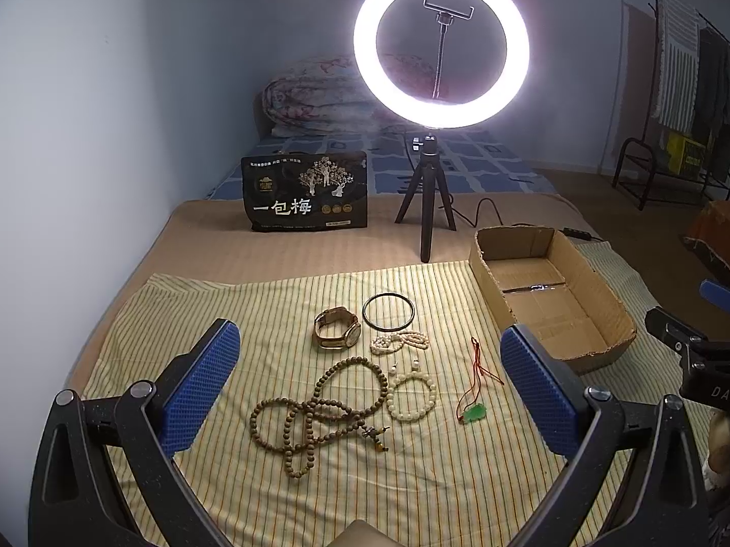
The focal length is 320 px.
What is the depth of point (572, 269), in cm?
42.7
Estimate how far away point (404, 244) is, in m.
0.557
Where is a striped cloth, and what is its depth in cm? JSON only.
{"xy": [449, 491], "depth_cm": 21.2}
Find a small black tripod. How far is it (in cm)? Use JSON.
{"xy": [430, 174], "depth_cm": 49.6}
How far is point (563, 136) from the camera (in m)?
1.685
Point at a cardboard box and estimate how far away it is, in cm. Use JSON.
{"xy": [534, 279], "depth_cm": 44.9}
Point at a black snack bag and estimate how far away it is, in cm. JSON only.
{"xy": [288, 190], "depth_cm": 55.9}
